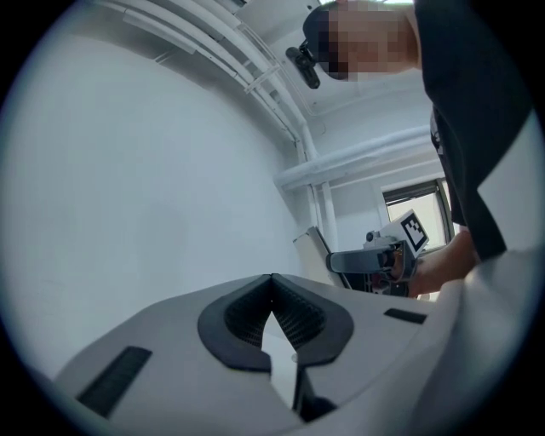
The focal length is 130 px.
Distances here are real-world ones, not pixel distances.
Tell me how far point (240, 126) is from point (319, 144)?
104.5 centimetres

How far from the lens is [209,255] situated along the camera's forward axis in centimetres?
68.7

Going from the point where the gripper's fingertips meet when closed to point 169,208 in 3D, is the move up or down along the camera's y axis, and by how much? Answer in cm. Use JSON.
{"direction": "up", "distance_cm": 9.6}

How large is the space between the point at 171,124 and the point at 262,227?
1.019 metres

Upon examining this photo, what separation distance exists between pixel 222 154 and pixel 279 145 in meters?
1.127

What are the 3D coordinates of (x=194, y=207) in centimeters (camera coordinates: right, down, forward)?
(-44.3, -5.3, 66.5)

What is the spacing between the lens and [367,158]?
102.6 cm

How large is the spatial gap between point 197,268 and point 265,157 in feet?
4.145

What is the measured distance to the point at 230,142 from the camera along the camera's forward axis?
972 millimetres

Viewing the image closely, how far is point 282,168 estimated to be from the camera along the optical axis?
5.400ft

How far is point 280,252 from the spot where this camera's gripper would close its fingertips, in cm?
119.7

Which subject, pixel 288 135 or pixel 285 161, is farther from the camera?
pixel 285 161

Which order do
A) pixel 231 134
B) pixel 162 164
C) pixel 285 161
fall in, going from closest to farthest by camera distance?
1. pixel 162 164
2. pixel 231 134
3. pixel 285 161

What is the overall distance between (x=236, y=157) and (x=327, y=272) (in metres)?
1.091

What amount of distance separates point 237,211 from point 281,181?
714 mm

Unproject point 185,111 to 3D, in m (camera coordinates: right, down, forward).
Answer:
(-0.611, -0.736, 0.646)

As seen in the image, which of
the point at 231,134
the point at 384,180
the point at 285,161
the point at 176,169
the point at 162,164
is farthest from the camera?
the point at 285,161

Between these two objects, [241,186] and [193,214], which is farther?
[241,186]

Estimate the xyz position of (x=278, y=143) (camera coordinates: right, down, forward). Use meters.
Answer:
(0.093, -1.067, 1.719)

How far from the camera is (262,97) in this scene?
1.023 m

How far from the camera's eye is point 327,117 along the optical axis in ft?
5.009

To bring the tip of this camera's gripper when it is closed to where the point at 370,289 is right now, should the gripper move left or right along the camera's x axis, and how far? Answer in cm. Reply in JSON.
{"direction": "right", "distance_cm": 14.5}

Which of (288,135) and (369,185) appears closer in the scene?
(369,185)

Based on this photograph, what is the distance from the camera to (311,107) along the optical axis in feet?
5.080

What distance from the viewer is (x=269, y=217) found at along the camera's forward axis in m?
1.226

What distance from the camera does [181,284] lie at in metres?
0.516

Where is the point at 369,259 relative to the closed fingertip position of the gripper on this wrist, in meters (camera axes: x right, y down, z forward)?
(0.115, 0.001, 0.027)
